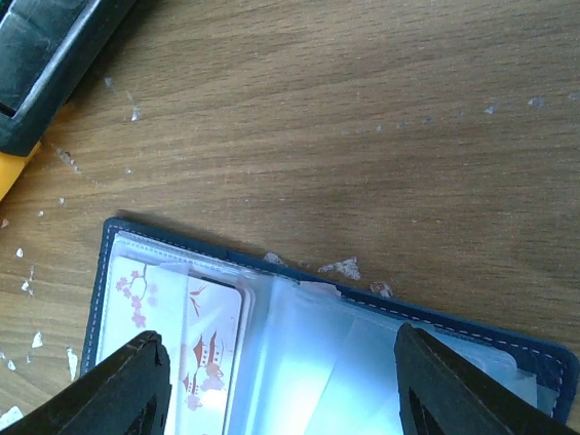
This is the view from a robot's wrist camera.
Question: Estimate the distance between the camera and the point at <38, 353>. (in cm) Round it.
Answer: 18

Question: How far does the point at <401, 342> lie from the point of view of this shot in cm? Round it.
Answer: 9

Question: Estimate the true distance between the point at <423, 163> and the point at <442, 238>. (in cm) Round it.
Answer: 2

Question: Find the distance between the point at <401, 342> and the point at <547, 397>. (in cm) Round it.
Answer: 4

Question: Depth estimate for the point at <442, 238>, please. (in cm) Round it.
Answer: 11

Question: How far from the point at <38, 353> is the point at <561, 417> in cm? Round it.
Answer: 20

Question: distance from camera to the point at <423, 163> in cm? Round it.
Answer: 11

